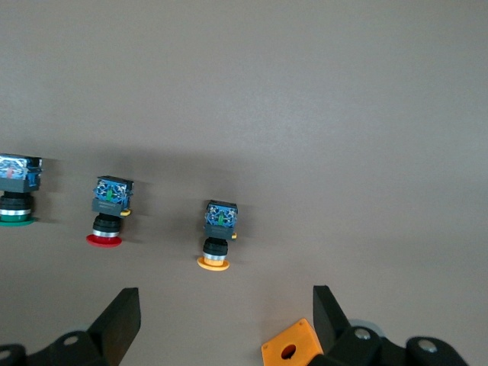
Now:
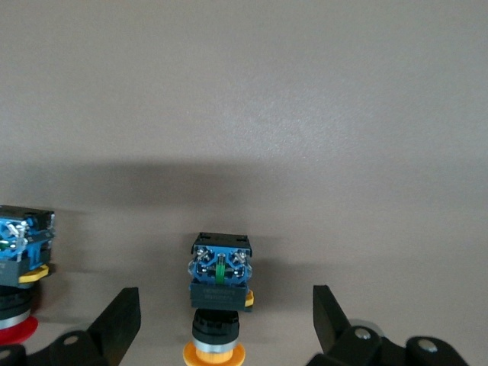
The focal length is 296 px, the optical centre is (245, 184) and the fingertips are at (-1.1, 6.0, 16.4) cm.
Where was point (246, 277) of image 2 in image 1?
[234, 223]
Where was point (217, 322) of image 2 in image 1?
[217, 244]
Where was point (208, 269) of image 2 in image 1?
[215, 217]
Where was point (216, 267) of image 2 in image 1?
[219, 217]
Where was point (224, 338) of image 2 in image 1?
[219, 253]
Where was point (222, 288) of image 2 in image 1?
[221, 227]
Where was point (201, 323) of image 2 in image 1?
[208, 244]
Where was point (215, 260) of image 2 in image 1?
[218, 213]
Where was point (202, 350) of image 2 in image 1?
[207, 257]
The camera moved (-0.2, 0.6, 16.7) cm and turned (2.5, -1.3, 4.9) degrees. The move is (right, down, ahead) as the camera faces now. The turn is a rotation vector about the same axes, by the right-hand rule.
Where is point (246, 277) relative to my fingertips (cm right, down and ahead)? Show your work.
In image 1: (234, 223)
Lens distortion: small
With the camera's turn undone = (234, 223) rotated by (-2.5, 1.3, -4.9) degrees = (245, 237)
Shift in y = 237 − 277 = -40 px
Pixels from centre = 237 − 184 = 53 px
Depth = (focal length × move down − pixels from centre × move ahead) ÷ shift = (296 × 0.6 − 53 × 16.7) ÷ (-40) = (177.6 − 885.1) ÷ (-40) = -707.5 ÷ (-40) = 17.7 cm
Right of the camera = (x − centre x) × depth ÷ focal length = (246 − 245) × 17.7 ÷ 296 = 0.1 cm
Down from the camera = (y − centre y) × depth ÷ focal length = (277 − 184) × 17.7 ÷ 296 = 5.6 cm
From the fingertips = (right, down, depth) − fingertips = (0.1, 5.6, 17.7) − (-1.1, 6.0, 16.4) = (1.2, -0.4, 1.3) cm
Between the fingers? maybe
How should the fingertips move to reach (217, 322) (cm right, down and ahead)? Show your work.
In image 1: (217, 244)
Lens distortion: small
With the camera's turn undone = (217, 244) rotated by (-2.5, 1.3, -4.9) degrees = (229, 259)
Shift in y = 259 − 322 = -63 px
Pixels from centre = 259 − 184 = 75 px
Depth = (focal length × move down − pixels from centre × move ahead) ÷ shift = (296 × 0.6 − 75 × 16.7) ÷ (-63) = (177.6 − 1252.5) ÷ (-63) = -1074.9 ÷ (-63) = 17.1 cm
Right of the camera = (x − centre x) × depth ÷ focal length = (217 − 245) × 17.1 ÷ 296 = -1.6 cm
Down from the camera = (y − centre y) × depth ÷ focal length = (322 − 184) × 17.1 ÷ 296 = 8.0 cm
From the fingertips = (right, down, depth) − fingertips = (-1.6, 8.0, 17.1) − (-1.1, 6.0, 16.4) = (-0.5, 2.0, 0.7) cm
Between the fingers? no
